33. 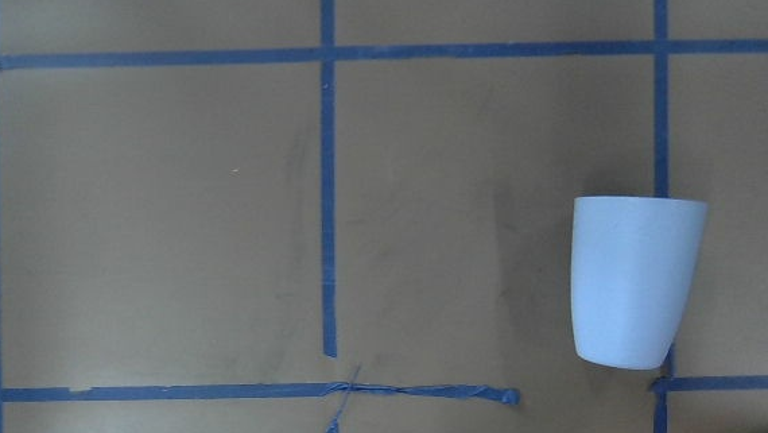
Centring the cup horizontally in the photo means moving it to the left.
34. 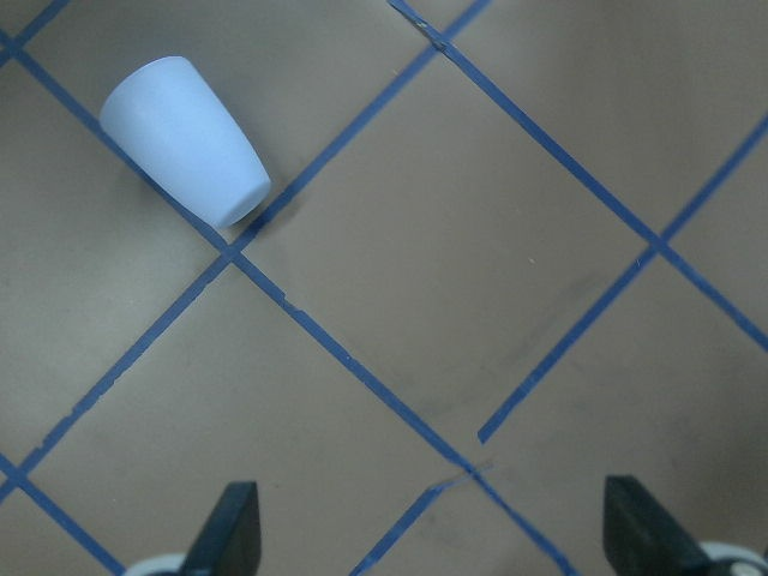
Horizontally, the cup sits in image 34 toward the left.
